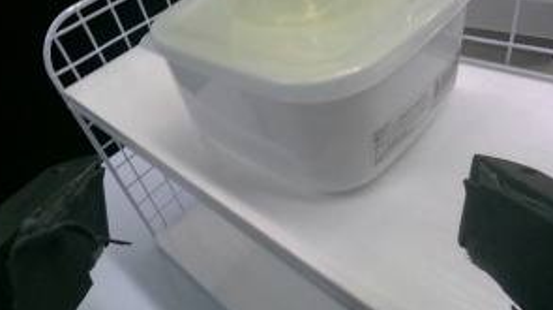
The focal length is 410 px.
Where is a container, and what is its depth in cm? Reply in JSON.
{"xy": [321, 66], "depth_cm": 13.5}
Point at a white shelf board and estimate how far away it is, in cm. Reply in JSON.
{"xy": [417, 200], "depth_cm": 16.3}
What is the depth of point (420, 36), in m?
0.141
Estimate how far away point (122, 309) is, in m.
0.396
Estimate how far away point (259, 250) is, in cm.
38.5
